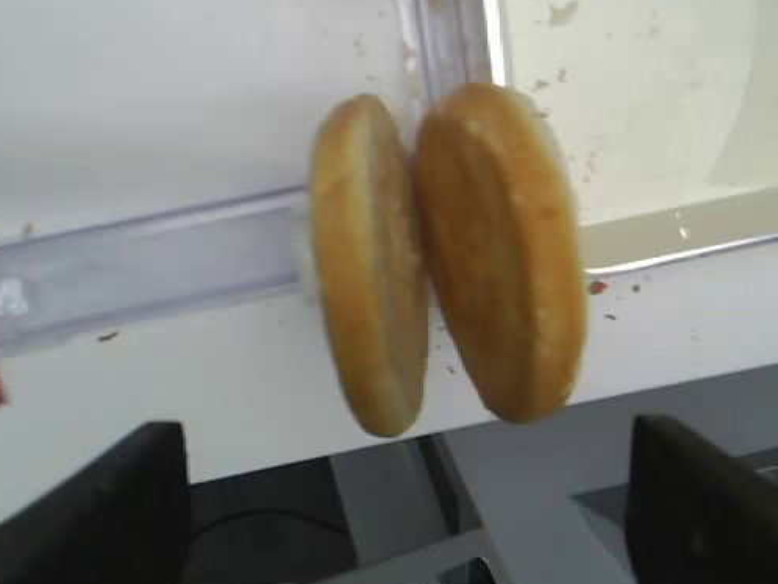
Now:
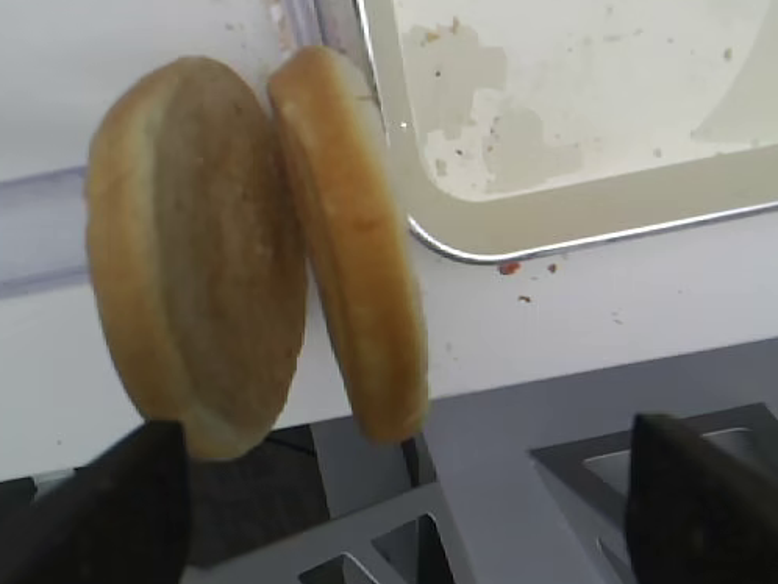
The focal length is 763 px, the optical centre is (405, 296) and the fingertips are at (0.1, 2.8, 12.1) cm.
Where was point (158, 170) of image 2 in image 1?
[369, 174]
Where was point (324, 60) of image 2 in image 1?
[495, 89]
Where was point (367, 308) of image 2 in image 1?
[549, 282]
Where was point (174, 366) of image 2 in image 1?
[379, 335]
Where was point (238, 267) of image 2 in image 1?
[400, 268]
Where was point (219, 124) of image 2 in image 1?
[386, 149]
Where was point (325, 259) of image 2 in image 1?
[501, 246]
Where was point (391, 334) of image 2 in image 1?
[567, 307]
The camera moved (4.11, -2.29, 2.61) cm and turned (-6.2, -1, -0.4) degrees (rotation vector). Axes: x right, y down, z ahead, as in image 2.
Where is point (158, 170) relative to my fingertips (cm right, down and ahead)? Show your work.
In image 1: (369, 174)
Lens distortion: small
Without the rotation = (369, 174) rotated by (6.2, 1, 0.4) degrees = (383, 87)
Parallax in x = 383 - 158 = 225 px
Pixels from centre = 383 - 405 = -22 px
Depth = (focal length · move right - pixels from centre · move ahead) / parallax = (763 · 4.11 - (-22) · 2.61) / 225 = (3135.93 - (-57.42)) / 225 = 3193.35 / 225 = 14.2 cm
Right of the camera = (x - centre x) · depth / focal length = (158 - 405) · 14.2 / 763 = -4.6 cm
Down from the camera = (y - centre y) · depth / focal length = (170 - 296) · 14.2 / 763 = -2.3 cm
Offset = (right, down, depth) - fingertips = (-4.6, -2.3, 14.2) - (0.1, 2.8, 12.1) = (-4.7, -5.1, 2.1) cm
Between the fingers? no
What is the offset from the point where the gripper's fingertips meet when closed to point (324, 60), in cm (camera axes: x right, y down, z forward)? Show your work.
In image 1: (495, 89)
Lens distortion: small
Without the rotation = (495, 89) rotated by (6.2, 1, 0.4) degrees = (514, -3)
Parallax in x = 514 - 324 = 190 px
Pixels from centre = 514 - 405 = 109 px
Depth = (focal length · move right - pixels from centre · move ahead) / parallax = (763 · 4.11 - 109 · 2.61) / 190 = (3135.93 - 284.49) / 190 = 2851.44 / 190 = 15.0 cm
Right of the camera = (x - centre x) · depth / focal length = (324 - 405) · 15.0 / 763 = -1.6 cm
Down from the camera = (y - centre y) · depth / focal length = (60 - 296) · 15.0 / 763 = -4.6 cm
Offset = (right, down, depth) - fingertips = (-1.6, -4.6, 15.0) - (0.1, 2.8, 12.1) = (-1.7, -7.4, 2.9) cm
Between the fingers? no
